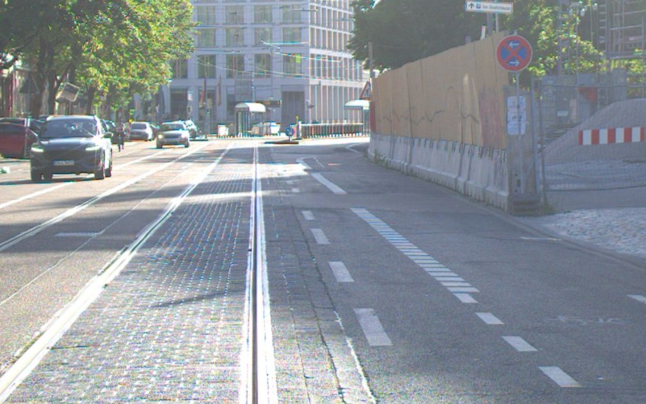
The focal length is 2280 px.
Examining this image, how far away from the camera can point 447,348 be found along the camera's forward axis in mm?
14401

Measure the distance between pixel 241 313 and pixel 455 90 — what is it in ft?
126

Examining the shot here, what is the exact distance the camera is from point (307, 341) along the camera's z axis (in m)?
14.9

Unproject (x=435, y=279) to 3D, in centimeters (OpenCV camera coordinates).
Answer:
(99, 69, 2023)

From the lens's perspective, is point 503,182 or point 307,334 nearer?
point 307,334

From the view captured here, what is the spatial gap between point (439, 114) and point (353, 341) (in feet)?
152

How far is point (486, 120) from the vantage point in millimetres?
47792

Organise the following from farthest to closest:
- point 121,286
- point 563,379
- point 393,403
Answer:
point 121,286
point 563,379
point 393,403

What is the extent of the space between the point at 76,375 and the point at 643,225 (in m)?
18.4

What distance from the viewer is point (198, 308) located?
1751cm

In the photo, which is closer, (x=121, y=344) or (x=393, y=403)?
(x=393, y=403)

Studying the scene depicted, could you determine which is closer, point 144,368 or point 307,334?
point 144,368

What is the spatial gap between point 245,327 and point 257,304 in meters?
1.82

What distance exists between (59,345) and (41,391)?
262 cm

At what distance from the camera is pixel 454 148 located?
55.2m

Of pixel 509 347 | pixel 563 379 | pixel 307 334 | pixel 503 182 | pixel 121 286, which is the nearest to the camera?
pixel 563 379

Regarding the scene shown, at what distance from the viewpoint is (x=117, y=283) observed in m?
20.2

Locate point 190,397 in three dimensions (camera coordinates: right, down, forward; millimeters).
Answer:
(-698, 1020, 12046)

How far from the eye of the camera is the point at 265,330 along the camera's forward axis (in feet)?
51.7

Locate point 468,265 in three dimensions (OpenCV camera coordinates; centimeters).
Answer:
(141, 62, 2223)

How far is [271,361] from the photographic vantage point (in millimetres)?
13999

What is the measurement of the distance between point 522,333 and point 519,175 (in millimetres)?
24903

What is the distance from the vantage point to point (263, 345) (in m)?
14.9
